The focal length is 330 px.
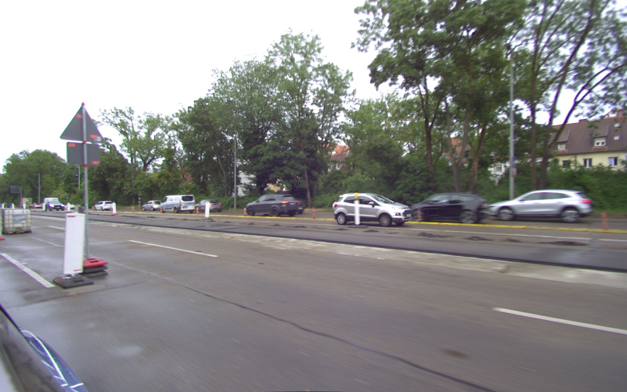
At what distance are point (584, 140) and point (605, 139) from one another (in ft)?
8.66

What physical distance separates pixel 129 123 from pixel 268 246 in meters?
55.3

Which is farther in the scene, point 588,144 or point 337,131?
point 588,144

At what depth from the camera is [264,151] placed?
108 feet

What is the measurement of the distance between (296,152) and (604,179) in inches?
941

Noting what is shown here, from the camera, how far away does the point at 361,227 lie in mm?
15134

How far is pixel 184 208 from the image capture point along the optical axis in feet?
109

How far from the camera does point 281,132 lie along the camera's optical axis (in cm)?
3759

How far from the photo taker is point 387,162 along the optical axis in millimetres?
26340

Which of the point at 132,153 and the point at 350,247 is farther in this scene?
the point at 132,153

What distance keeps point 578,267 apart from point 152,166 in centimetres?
6464

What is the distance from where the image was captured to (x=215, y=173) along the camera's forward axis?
4490 cm

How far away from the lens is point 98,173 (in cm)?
5751

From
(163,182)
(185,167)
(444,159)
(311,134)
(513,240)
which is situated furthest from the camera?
(163,182)

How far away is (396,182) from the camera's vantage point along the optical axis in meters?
27.9

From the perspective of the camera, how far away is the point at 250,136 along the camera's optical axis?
3817 cm

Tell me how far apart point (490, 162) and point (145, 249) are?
91.1 ft

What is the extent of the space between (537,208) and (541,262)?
1156 cm

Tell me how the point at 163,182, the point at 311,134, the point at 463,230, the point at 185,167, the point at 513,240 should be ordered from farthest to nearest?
the point at 163,182
the point at 185,167
the point at 311,134
the point at 463,230
the point at 513,240

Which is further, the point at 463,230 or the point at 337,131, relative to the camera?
the point at 337,131

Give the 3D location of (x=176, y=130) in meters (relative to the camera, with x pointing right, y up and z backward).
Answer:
(-18.59, 8.74, -45.75)

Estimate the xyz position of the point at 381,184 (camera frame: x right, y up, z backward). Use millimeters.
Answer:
(7026, 948, -31211)

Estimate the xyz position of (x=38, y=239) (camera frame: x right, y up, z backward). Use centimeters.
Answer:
(-1186, -189, -1429)
